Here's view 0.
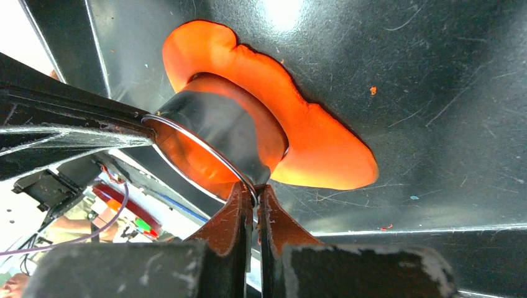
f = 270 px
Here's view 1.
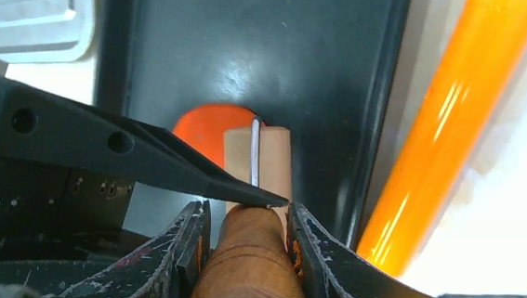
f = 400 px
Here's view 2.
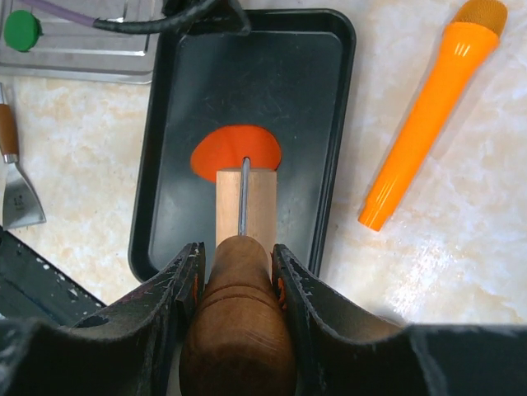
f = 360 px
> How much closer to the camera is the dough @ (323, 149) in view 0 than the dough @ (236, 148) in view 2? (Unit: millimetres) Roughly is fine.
307 mm
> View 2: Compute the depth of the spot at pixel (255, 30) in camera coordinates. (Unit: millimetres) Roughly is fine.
431 mm
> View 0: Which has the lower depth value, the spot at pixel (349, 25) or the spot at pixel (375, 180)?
The spot at pixel (349, 25)
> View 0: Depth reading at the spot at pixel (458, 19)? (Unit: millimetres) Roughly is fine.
62 mm
